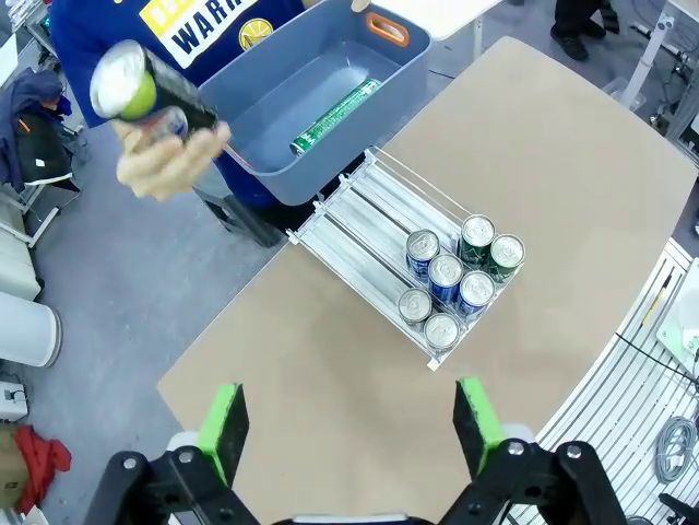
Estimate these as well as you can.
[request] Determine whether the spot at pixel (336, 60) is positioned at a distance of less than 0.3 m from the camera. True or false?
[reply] false
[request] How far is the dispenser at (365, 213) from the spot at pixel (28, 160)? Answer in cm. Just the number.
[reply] 213.0
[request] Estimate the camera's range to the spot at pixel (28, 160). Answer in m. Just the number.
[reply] 1.648
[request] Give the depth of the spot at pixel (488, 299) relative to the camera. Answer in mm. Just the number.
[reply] 537
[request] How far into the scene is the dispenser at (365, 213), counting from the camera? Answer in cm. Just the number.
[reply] 76.4
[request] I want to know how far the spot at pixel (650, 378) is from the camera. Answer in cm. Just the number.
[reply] 67.0
